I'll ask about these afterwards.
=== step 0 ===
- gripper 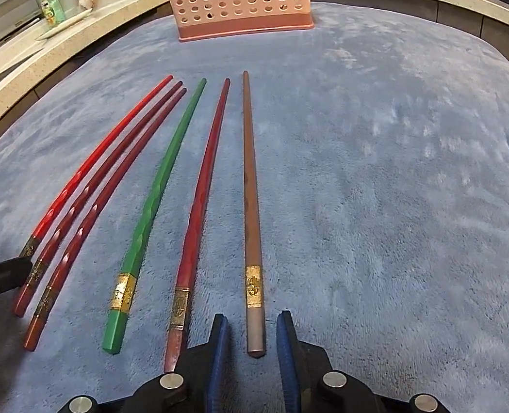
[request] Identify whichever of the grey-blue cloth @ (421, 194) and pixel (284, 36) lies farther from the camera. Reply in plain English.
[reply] When the grey-blue cloth @ (421, 194) and pixel (284, 36) are compared by camera distance, the farther is pixel (284, 36).
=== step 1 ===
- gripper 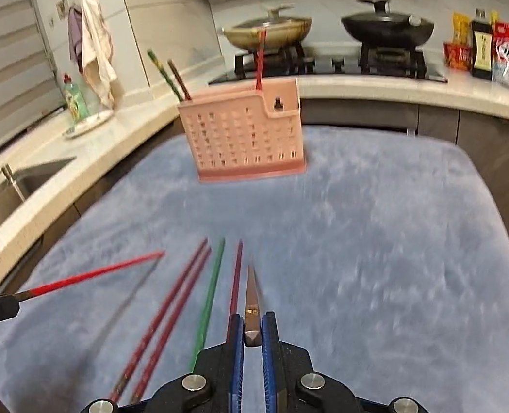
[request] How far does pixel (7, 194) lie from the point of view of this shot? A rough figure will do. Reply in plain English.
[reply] Relative to the camera, pixel (7, 194) sits at a depth of 0.73 meters.
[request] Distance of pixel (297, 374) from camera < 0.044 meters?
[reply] No.
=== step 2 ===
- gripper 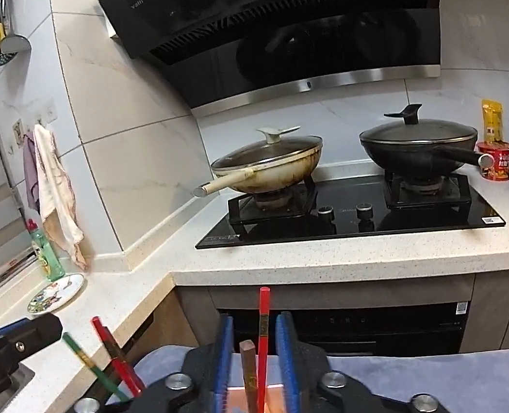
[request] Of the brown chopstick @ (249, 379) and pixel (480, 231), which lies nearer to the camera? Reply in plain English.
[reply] When the brown chopstick @ (249, 379) and pixel (480, 231) are compared by distance to the camera, the closer is the brown chopstick @ (249, 379).
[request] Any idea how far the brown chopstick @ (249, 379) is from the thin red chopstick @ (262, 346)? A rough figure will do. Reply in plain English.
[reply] Measured point to point, the brown chopstick @ (249, 379) and the thin red chopstick @ (262, 346) are 0.03 meters apart.
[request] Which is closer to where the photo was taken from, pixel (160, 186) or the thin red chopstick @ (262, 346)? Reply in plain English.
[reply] Between the thin red chopstick @ (262, 346) and pixel (160, 186), the nearer to the camera turns out to be the thin red chopstick @ (262, 346).
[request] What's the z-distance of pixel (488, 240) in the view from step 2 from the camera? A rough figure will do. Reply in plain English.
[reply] Seen from the camera, pixel (488, 240) in the view from step 2 lies at a depth of 0.47 meters.
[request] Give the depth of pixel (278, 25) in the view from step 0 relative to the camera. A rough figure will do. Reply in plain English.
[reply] From the lens, pixel (278, 25) in the view from step 0 is about 0.35 meters away.
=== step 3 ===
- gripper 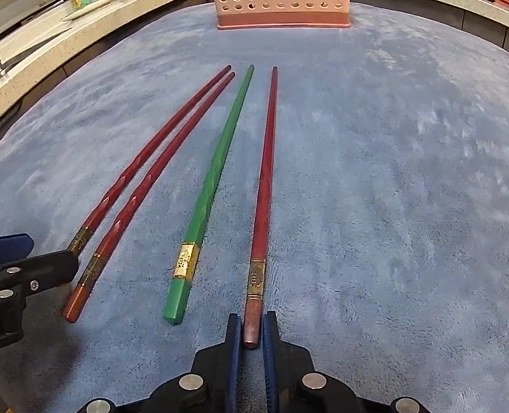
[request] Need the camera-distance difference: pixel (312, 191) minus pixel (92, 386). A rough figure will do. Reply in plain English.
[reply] The camera's distance to pixel (312, 191) is greater than its distance to pixel (92, 386) by 0.06 meters.
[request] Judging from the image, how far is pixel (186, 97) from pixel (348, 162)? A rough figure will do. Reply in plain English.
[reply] The segment joining pixel (186, 97) and pixel (348, 162) has a length of 0.15 meters.
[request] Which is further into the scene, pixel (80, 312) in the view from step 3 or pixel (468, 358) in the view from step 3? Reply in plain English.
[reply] Of pixel (80, 312) in the view from step 3 and pixel (468, 358) in the view from step 3, the one sitting further away is pixel (80, 312) in the view from step 3.
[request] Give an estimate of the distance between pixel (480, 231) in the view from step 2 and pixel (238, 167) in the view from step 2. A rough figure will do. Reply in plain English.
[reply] The distance separating pixel (480, 231) in the view from step 2 and pixel (238, 167) in the view from step 2 is roughly 0.59 meters.
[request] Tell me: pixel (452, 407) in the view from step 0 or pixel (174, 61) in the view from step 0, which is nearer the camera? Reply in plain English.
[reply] Measured from the camera, the closer of pixel (452, 407) in the view from step 0 and pixel (174, 61) in the view from step 0 is pixel (452, 407) in the view from step 0.
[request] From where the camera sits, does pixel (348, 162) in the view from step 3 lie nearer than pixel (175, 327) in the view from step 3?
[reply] No.
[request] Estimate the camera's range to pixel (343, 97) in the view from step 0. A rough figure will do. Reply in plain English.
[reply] The camera sees pixel (343, 97) in the view from step 0 at a depth of 0.22 meters.
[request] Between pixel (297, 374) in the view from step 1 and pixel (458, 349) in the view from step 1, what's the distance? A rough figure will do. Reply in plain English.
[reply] The vector from pixel (297, 374) in the view from step 1 to pixel (458, 349) in the view from step 1 has a length of 0.24 meters.
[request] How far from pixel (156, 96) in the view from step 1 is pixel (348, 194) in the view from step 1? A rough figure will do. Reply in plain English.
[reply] In the real scene, pixel (348, 194) in the view from step 1 and pixel (156, 96) in the view from step 1 are separated by 0.80 meters, point to point.
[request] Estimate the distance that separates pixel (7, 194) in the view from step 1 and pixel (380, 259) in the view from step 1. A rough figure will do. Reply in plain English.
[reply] The segment joining pixel (7, 194) in the view from step 1 and pixel (380, 259) in the view from step 1 has a length of 1.03 meters.
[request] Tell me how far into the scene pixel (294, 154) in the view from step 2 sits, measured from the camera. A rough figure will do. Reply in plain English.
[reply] Measured from the camera, pixel (294, 154) in the view from step 2 is 0.74 meters away.
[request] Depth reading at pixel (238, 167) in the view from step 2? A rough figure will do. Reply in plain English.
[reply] Measured from the camera, pixel (238, 167) in the view from step 2 is 0.75 meters away.
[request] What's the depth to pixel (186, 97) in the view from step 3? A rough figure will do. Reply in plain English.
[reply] From the lens, pixel (186, 97) in the view from step 3 is about 0.25 meters away.
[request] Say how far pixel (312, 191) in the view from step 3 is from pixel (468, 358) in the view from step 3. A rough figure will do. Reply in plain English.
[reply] Measured in 3D, the distance from pixel (312, 191) in the view from step 3 to pixel (468, 358) in the view from step 3 is 0.12 meters.
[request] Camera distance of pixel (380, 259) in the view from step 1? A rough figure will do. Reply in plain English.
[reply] Looking through the camera, pixel (380, 259) in the view from step 1 is about 0.32 meters away.
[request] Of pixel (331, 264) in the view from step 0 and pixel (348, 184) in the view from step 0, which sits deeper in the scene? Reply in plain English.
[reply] Looking at pixel (331, 264) in the view from step 0 and pixel (348, 184) in the view from step 0, the one further back is pixel (348, 184) in the view from step 0.
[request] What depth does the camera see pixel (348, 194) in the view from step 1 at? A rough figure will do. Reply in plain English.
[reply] Measured from the camera, pixel (348, 194) in the view from step 1 is 0.43 meters away.
